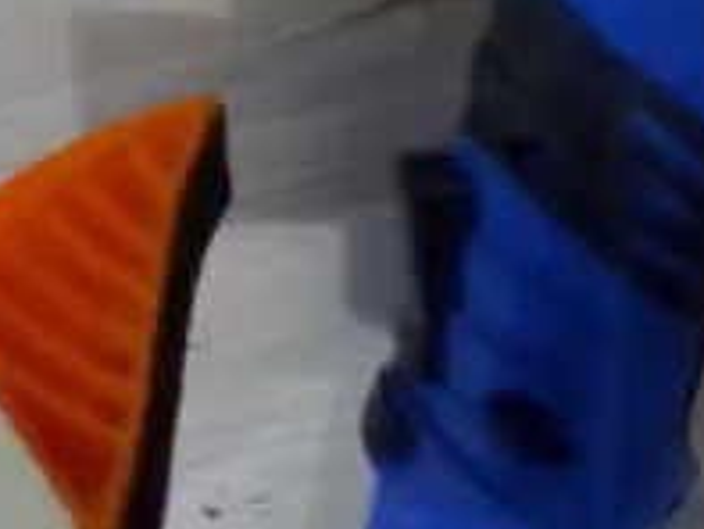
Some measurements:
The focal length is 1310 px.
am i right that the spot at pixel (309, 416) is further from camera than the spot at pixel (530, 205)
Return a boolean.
true
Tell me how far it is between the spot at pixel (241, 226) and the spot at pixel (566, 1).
7.6 centimeters
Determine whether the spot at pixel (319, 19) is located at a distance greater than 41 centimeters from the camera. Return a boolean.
false
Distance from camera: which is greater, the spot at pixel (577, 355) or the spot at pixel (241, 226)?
the spot at pixel (241, 226)
